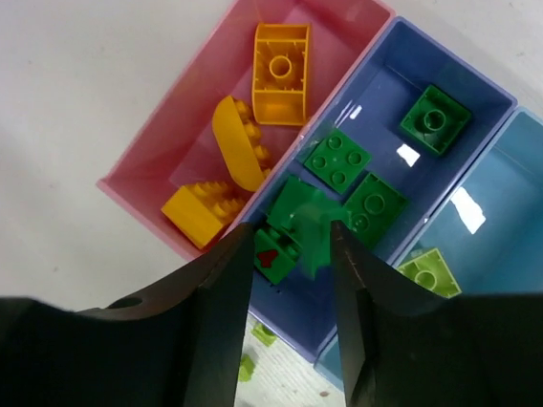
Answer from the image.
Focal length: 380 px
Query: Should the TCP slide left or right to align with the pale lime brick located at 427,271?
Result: right
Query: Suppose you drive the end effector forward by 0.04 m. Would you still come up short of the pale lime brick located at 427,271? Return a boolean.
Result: false
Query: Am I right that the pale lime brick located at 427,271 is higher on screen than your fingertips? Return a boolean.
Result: false
